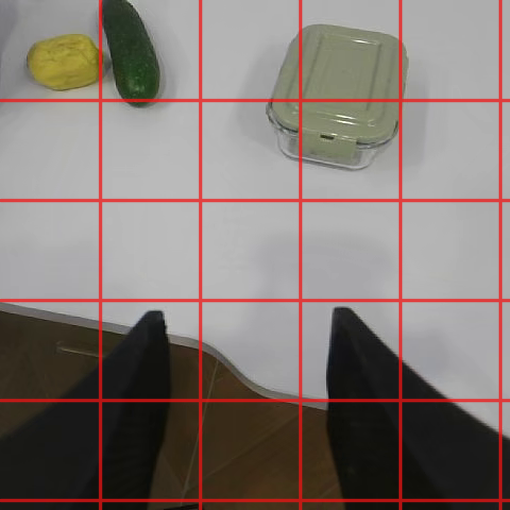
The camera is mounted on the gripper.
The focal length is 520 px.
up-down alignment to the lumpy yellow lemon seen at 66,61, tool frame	up by 2.0 centimeters
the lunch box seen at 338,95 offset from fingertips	right by 8.1 centimeters / up by 0.2 centimeters / forward by 32.9 centimeters
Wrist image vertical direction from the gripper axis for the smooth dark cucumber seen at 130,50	up
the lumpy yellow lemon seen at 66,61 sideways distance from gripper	left by 15.7 centimeters
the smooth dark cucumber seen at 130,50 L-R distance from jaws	left by 10.0 centimeters
